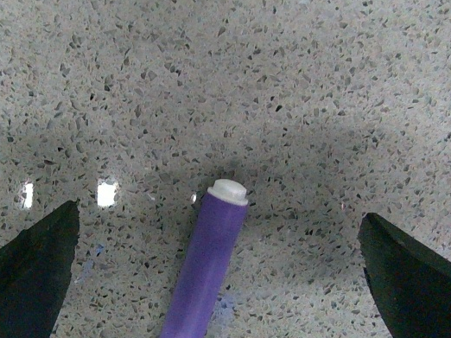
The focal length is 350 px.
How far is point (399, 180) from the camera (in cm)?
13.5
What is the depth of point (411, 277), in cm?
7.8
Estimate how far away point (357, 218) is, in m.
0.133
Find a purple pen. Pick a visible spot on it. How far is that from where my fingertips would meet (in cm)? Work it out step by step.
Where the fingertips would meet: at (217, 213), depth ≈ 10.2 cm
Purple pen: at (223, 211), depth ≈ 11.6 cm
Forward = object depth − fingertip depth = 11.6 − 10.2 = 1.4 cm
Right of the fingertips ≈ 0.3 cm
Down from the fingertips ≈ 0.2 cm
Straight-line distance = √(forward² + right² + down²) = √(1.4² + 0.3² + 0.2²) = 1.4 cm
